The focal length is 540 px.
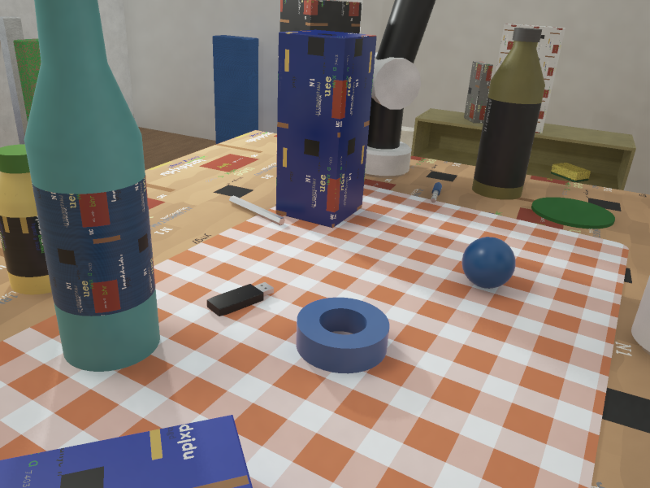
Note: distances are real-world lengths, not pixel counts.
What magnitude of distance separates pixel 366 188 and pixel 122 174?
41.6 cm

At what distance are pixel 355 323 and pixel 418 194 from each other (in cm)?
32.2

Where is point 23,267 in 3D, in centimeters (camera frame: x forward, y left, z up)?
(39.9, 22.2, -1.7)

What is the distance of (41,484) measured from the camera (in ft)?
0.692

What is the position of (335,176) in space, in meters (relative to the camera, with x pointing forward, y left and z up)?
(0.530, -0.010, 0.066)

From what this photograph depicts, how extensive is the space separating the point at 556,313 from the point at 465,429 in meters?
0.165

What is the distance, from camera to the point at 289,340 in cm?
37.2

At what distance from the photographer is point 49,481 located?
212 mm

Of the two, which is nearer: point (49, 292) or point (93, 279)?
point (93, 279)

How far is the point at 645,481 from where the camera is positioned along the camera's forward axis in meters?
0.277

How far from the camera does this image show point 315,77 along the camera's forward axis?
50.3 centimetres

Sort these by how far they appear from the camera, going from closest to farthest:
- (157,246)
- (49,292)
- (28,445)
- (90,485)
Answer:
(90,485) → (28,445) → (49,292) → (157,246)

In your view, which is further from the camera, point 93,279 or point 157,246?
point 157,246

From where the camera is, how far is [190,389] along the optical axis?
32.1cm

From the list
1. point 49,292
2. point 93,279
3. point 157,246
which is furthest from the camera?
point 157,246

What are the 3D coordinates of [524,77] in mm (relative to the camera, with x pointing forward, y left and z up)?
(607, -224, 186)

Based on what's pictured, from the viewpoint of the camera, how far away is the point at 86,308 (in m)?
0.312

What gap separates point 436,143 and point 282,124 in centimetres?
161.7

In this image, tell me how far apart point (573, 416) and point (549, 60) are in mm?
1573

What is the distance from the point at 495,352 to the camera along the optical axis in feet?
1.218

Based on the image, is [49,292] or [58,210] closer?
[58,210]

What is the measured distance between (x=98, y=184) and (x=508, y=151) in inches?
19.44

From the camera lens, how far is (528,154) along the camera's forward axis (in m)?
0.649
